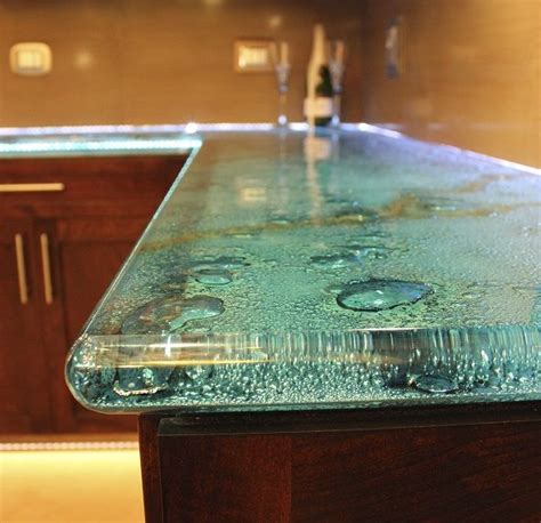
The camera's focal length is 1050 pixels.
[request] Which of the vertical cabinet handle at x=46, y=267 and the wine bottle is at the front, depth-wise?
[reply] the vertical cabinet handle
[request] How long is the wine bottle, as best you can tell?
[reply] 0.3 metres
[request] how far away is the cabinet door panel at x=88, y=287 from the camera in this shot
[reply] 2.4 metres
